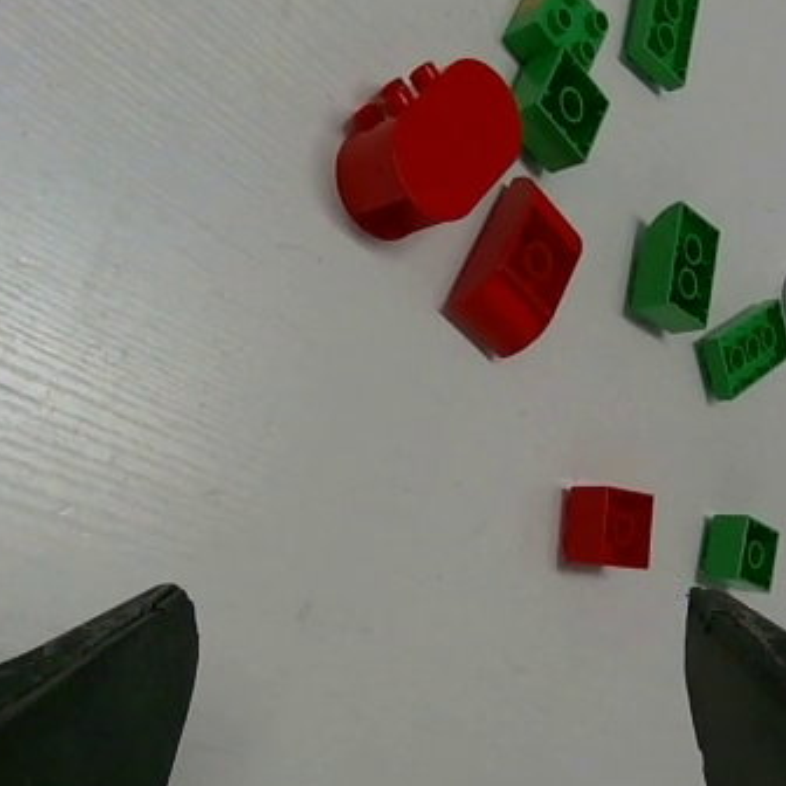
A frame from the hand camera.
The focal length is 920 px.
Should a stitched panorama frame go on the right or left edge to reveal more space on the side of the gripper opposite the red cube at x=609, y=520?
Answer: Left
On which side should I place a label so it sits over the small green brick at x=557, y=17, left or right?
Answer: Right
